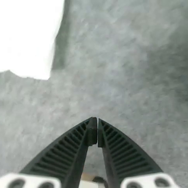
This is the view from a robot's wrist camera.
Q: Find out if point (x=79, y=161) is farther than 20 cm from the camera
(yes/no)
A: no
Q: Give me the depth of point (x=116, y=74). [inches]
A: 8.8
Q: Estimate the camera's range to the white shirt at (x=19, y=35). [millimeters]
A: 224
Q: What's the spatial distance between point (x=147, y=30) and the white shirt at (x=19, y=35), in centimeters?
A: 15.6
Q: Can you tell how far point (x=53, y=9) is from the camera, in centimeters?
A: 21.8
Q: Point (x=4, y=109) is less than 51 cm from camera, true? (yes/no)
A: yes
